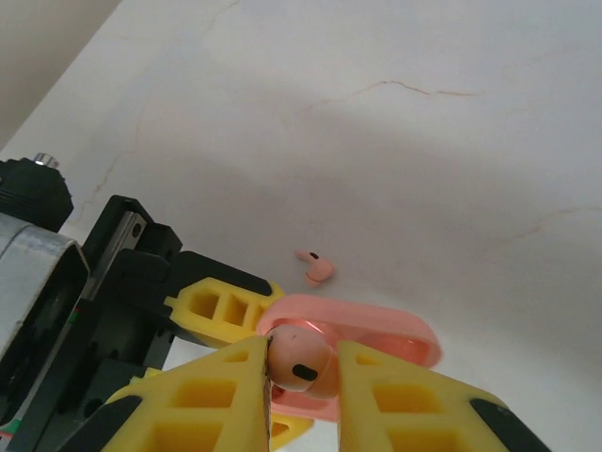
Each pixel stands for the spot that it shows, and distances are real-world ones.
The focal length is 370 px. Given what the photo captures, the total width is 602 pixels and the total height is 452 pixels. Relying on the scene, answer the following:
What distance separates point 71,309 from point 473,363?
0.670 ft

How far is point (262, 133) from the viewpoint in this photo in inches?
12.75

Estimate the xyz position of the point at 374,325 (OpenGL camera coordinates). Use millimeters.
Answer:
(24, -32, -118)

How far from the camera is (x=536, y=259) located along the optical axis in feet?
0.71

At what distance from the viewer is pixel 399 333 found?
0.12 meters

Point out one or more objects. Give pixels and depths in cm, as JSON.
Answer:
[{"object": "small pink earbud", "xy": [315, 267], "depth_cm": 25.0}]

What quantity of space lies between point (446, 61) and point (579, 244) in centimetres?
16.3

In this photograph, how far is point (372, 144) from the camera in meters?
0.28

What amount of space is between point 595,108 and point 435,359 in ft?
0.72

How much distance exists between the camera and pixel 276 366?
0.08m

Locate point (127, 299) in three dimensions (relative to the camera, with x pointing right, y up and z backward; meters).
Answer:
(-0.062, -0.027, -0.133)

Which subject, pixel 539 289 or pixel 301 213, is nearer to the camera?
pixel 539 289

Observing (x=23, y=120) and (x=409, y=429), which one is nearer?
(x=409, y=429)

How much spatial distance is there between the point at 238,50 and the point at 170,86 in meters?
0.08

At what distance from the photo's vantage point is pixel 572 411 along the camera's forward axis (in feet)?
0.62

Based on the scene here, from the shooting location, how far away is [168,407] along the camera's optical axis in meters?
0.06

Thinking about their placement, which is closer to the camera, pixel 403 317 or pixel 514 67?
pixel 403 317

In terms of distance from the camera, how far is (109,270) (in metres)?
0.14
